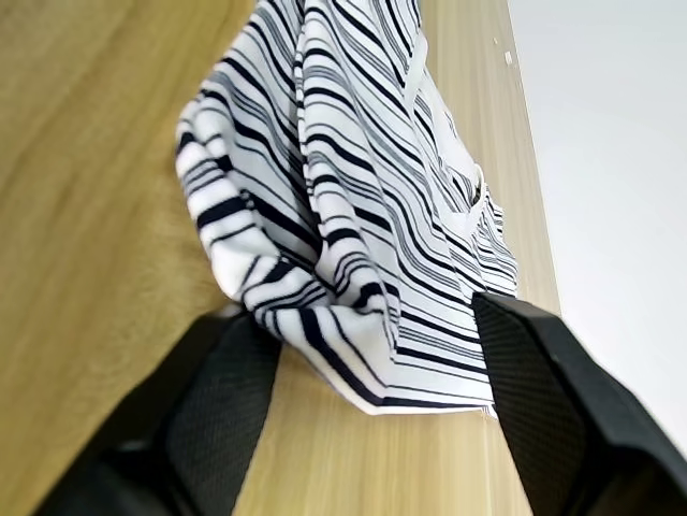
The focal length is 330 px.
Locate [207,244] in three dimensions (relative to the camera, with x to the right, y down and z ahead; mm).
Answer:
(-36, -8, 82)

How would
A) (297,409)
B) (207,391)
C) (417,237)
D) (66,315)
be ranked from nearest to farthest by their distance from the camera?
(207,391) → (66,315) → (297,409) → (417,237)

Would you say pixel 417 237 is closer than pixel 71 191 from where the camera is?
No

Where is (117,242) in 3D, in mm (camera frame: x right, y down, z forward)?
(-64, -9, 90)

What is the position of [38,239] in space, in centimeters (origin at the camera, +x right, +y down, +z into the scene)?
(-7.9, -0.9, 8.2)

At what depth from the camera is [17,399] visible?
0.078 m

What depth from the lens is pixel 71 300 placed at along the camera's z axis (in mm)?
85

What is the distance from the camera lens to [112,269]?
8.9cm

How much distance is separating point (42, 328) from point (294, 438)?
8.3 centimetres

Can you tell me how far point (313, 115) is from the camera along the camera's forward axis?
0.119 meters

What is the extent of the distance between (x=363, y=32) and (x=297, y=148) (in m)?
0.103

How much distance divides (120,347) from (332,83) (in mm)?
118

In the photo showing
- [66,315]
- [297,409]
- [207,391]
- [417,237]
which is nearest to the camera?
[207,391]

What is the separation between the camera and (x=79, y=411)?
0.085 meters

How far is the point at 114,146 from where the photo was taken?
9.4 cm

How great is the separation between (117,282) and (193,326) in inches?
1.50

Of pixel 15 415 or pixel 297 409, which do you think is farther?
pixel 297 409

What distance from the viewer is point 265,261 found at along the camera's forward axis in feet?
0.263

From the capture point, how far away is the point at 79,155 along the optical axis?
90mm

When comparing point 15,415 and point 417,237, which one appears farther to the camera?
point 417,237

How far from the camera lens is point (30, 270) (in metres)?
0.080

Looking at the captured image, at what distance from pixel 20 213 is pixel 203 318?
58mm

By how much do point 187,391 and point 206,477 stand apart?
18mm
